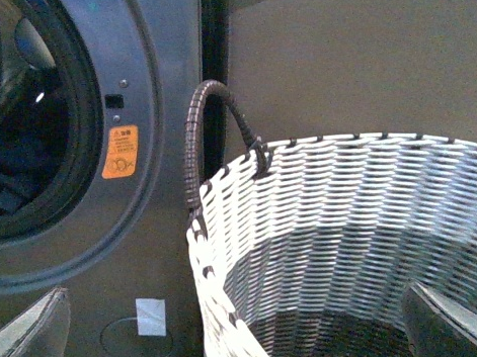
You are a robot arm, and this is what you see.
**Question:** How far away from the fingertips is the woven basket near (354,207)? Report lengths in cm. Return JSON.
**Answer:** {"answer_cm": 38.9}

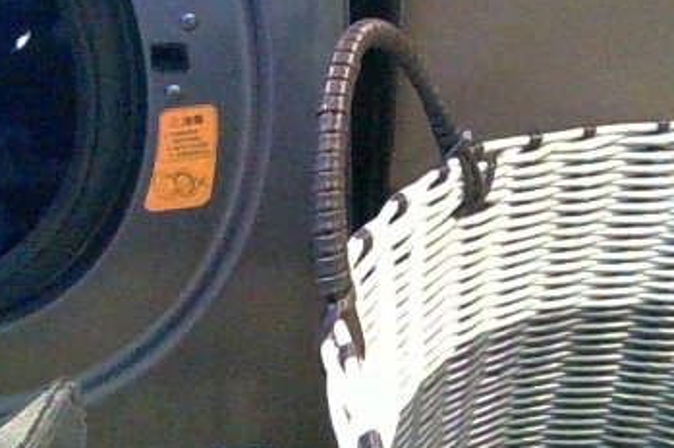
**Question:** How far away from the fingertips is the basket near (628,248)? Report lengths in cm. Return JSON.
**Answer:** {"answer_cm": 38.3}

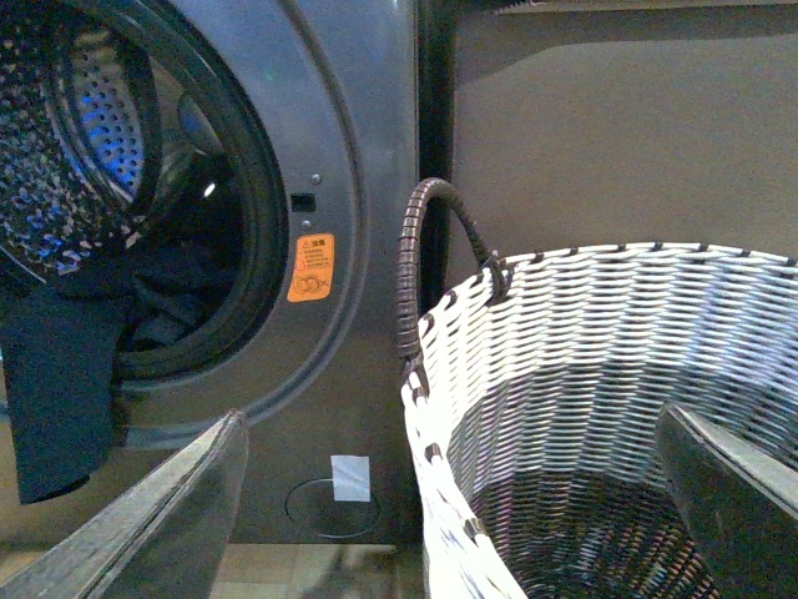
**Question:** How far away from the fingertips is the woven basket near (599,362)? Report lengths in cm. Return JSON.
**Answer:** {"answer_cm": 40.7}

